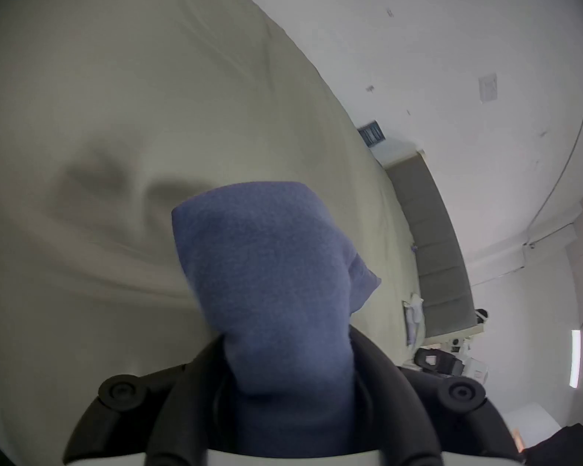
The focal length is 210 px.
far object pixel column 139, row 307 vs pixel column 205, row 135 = Pixel column 205, row 135.
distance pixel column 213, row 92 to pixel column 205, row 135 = 0.065 metres.
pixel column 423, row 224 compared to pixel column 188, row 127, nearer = Pixel column 188, row 127.
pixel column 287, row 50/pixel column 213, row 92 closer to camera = Pixel column 213, row 92.
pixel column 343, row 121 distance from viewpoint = 0.765 metres.
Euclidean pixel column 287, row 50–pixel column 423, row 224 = 1.113 metres.
